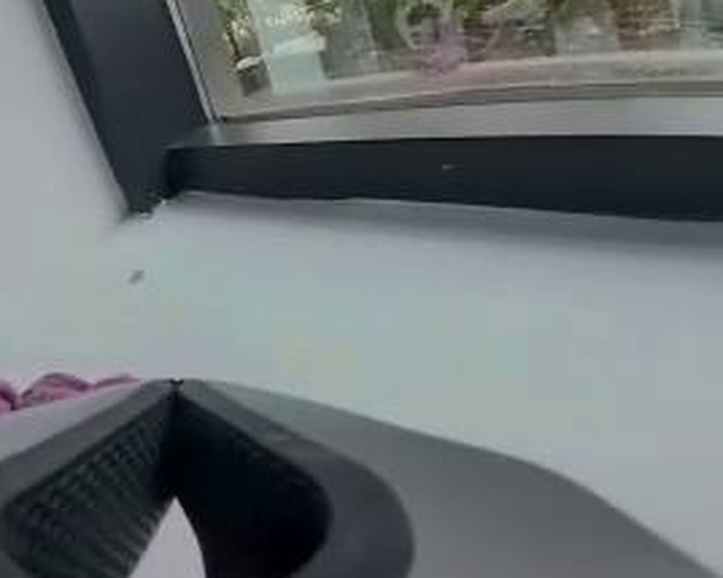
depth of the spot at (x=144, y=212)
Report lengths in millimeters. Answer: 367 millimeters
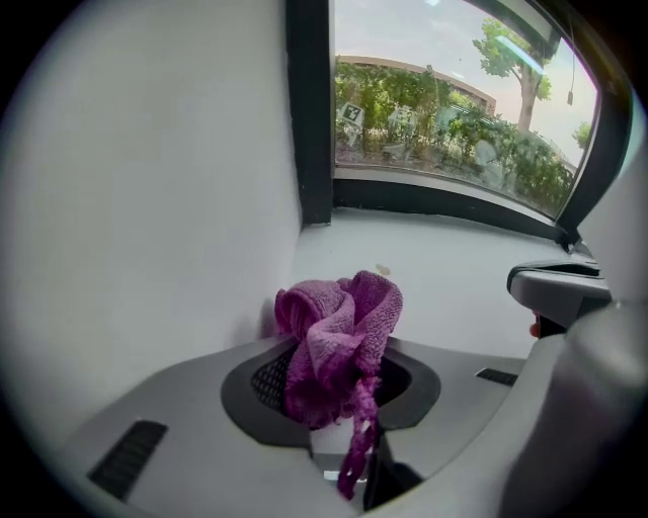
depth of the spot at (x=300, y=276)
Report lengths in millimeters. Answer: 168 millimeters
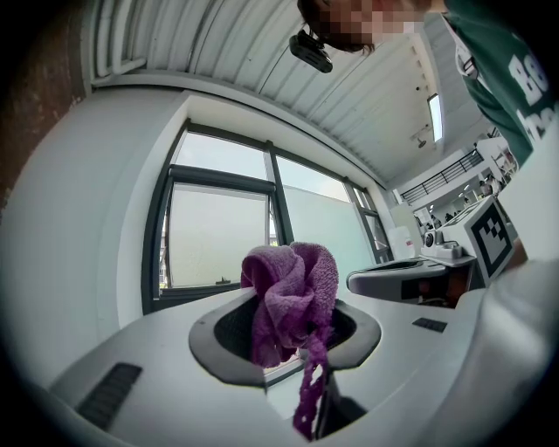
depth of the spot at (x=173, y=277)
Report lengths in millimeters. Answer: 717 millimeters
